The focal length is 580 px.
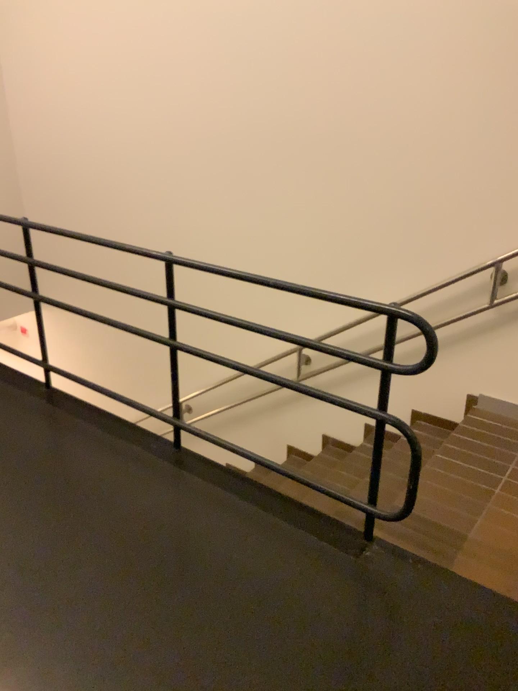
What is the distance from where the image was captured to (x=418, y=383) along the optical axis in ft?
10.2

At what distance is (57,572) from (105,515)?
0.29 metres

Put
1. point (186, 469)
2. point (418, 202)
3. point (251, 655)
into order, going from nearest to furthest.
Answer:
point (251, 655), point (186, 469), point (418, 202)

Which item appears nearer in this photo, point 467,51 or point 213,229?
point 467,51

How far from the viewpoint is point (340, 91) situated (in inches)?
112

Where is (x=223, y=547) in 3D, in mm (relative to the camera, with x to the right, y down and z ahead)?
(-118, 729, 2008)

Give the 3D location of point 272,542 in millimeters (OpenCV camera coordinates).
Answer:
(51, 720, 2037)

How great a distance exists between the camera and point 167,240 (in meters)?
3.95

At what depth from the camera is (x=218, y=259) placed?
3.69 m

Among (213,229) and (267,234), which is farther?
(213,229)

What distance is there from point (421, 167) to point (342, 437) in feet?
5.32

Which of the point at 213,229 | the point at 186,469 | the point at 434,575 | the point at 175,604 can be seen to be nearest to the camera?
the point at 175,604

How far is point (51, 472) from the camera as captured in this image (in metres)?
2.39

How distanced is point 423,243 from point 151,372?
253 cm

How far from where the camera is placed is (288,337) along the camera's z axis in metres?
2.01

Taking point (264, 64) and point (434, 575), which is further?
point (264, 64)

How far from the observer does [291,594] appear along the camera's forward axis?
6.01 feet

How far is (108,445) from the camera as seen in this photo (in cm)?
257

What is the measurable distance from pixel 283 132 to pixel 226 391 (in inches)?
73.3

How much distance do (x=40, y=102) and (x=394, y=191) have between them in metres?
2.85

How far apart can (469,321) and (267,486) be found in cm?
128

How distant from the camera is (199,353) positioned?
2.23 metres

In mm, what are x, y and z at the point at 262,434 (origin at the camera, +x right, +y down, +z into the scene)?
(26, 659, 3947)
